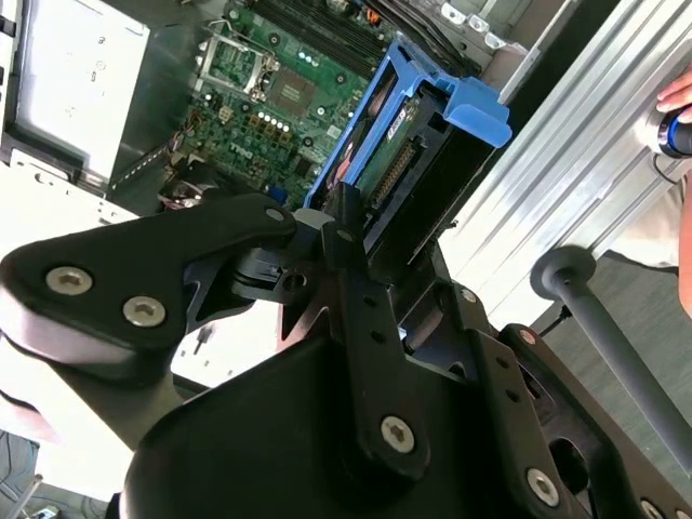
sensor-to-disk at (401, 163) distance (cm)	13
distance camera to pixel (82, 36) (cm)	30
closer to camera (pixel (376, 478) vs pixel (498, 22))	pixel (376, 478)
